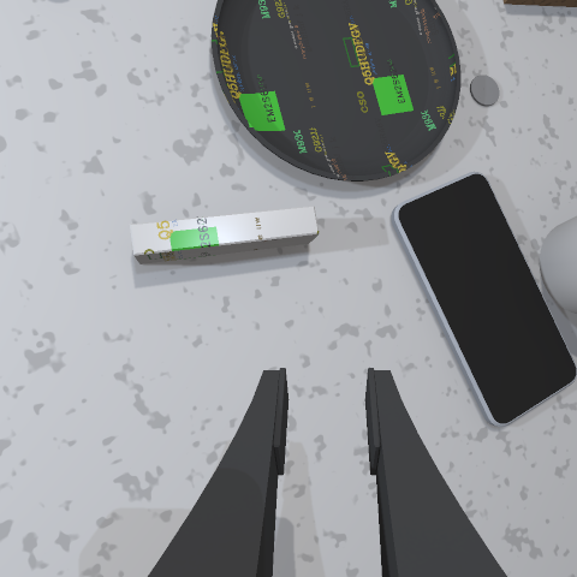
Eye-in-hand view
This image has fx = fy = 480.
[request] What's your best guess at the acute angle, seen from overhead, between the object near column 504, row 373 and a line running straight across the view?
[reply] 64°
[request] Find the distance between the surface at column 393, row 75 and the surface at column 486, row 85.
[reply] 6.6 centimeters
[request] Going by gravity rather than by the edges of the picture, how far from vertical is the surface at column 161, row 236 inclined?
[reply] 90°
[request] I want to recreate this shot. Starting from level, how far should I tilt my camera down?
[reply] 78°
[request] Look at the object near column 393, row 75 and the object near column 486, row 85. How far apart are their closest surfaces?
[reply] 1.7 centimeters
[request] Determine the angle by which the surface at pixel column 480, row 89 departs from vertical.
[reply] 90°
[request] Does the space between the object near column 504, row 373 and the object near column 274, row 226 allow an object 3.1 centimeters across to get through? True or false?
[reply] true
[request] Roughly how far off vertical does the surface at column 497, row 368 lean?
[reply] 90°
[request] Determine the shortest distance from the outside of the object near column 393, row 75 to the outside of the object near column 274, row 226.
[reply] 2.2 centimeters
